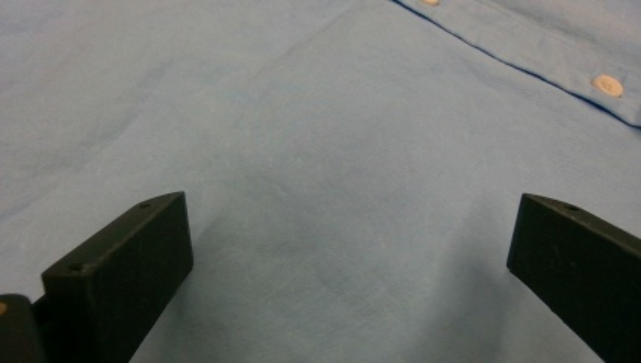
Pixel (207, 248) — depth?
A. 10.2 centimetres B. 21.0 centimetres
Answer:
A.
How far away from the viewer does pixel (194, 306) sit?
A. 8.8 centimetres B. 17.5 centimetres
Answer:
A.
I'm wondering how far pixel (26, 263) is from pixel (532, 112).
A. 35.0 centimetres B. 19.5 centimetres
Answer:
B.
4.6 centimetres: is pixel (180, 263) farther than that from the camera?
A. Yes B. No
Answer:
A.
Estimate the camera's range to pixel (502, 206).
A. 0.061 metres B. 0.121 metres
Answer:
B.
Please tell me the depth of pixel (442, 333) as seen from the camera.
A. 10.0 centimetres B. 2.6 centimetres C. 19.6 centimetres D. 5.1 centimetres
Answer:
A.
